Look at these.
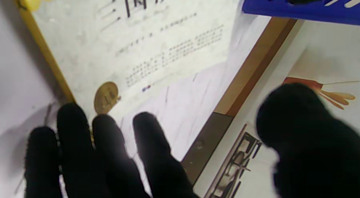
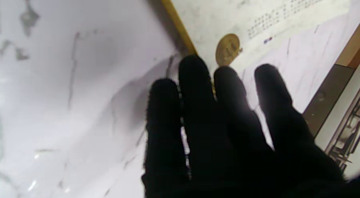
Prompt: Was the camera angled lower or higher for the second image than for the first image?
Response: lower

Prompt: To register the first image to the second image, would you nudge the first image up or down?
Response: up

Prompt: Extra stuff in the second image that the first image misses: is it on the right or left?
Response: left

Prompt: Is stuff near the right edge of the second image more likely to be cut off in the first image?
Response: no

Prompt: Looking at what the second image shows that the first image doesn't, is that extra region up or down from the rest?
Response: down

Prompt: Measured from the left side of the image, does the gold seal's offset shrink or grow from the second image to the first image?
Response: shrink

